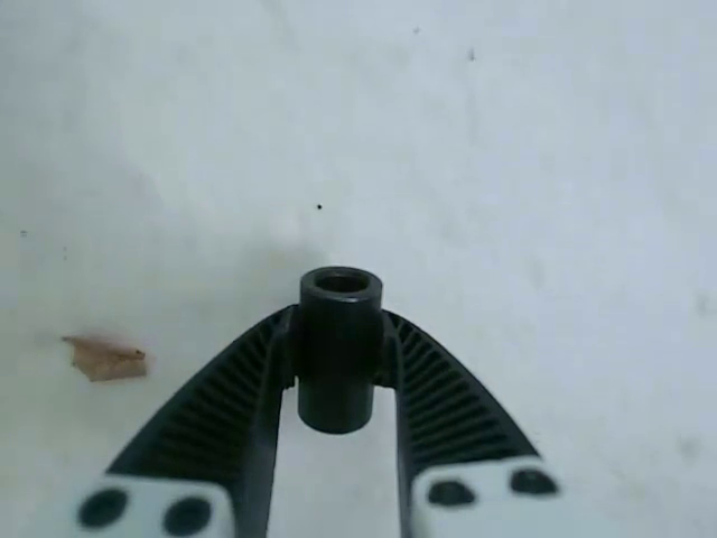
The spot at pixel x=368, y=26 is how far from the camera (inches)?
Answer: 5.9 inches
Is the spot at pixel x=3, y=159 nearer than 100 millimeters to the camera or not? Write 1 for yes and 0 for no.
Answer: 0
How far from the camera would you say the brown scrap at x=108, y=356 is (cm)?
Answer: 15.8 centimeters
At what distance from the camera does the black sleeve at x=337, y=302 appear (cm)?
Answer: 11.7 centimeters
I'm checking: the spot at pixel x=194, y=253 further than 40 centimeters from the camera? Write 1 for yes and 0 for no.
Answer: 0
